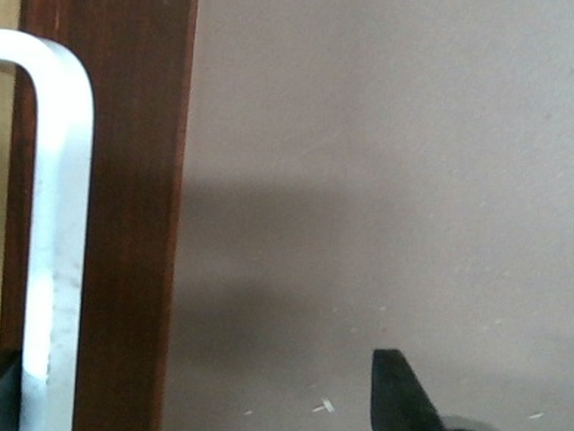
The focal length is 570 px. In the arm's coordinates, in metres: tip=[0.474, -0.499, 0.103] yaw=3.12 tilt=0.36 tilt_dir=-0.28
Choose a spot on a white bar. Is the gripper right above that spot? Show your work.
White bar: pixel (62, 83)
Going straight down, the gripper lands at: (299, 293)
Offset right in the picture ~ -0.016 m
Offset up in the picture ~ 0.081 m
Picture right, in the arm's axes = (cos(yaw), sin(yaw)) = (cos(3.12), sin(3.12)) = (-1.000, 0.022)
Picture up, in the arm's axes = (-sin(yaw), cos(yaw)) = (-0.022, -1.000)
Move = offset right * picture right + offset up * picture up = -0.016 * (-1.000, 0.022) + 0.081 * (-0.022, -1.000) = (0.014, -0.081) m
Goal = tip + move = (0.474, -0.499) + (0.014, -0.081) = (0.488, -0.580) m
Distance to move = sqrt(0.014**2 + (-0.081)**2) = 0.082 m
Lined up (within 0.02 m)? 0.082 >= 0.02, so no
